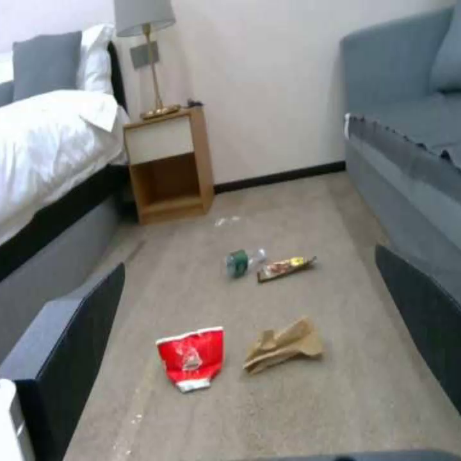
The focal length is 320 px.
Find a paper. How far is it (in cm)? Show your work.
Pixel: (299, 340)
Edge pixels: (247, 354), (318, 335)
Apparent size = √((318 - 247)² + (354 - 335)²) = 73 px
True size ≈ 17.1 cm
Distance from the camera = focal length × true size / apparent size = 320 × 17.1 / 73 = 75.0 cm
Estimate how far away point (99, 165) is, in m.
1.492
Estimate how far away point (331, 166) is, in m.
1.937
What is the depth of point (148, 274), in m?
1.302
